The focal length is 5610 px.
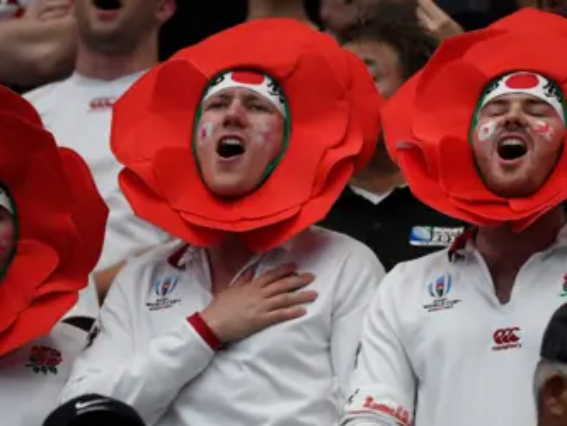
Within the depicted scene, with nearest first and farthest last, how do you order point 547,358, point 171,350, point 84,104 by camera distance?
point 547,358, point 171,350, point 84,104

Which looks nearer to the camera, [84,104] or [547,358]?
[547,358]

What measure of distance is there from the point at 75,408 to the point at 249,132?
8.05 feet

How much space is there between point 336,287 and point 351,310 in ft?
0.33

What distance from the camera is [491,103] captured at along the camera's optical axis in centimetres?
1552

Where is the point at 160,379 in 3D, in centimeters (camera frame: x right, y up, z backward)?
(-34, -45, -1535)

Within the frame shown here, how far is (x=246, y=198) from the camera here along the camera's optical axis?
1597 cm

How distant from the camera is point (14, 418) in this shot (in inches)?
618

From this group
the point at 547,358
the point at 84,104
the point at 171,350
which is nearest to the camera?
the point at 547,358

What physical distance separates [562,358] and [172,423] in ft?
9.23

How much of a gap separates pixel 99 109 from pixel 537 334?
14.1 feet

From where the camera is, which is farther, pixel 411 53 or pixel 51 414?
pixel 411 53

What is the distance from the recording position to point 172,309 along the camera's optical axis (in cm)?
1586

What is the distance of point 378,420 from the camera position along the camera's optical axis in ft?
48.1

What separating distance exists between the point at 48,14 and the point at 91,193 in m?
3.78

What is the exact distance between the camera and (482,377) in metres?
14.6

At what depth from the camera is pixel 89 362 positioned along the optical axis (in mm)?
15718

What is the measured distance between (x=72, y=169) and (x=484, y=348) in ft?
6.92

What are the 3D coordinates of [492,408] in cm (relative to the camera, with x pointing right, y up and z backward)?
(54, -51, -1455)

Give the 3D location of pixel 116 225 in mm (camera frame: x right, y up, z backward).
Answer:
(-533, -41, -17947)

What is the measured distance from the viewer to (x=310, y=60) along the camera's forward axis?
53.7 feet

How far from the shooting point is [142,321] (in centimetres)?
1590

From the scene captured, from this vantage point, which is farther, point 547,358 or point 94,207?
point 94,207
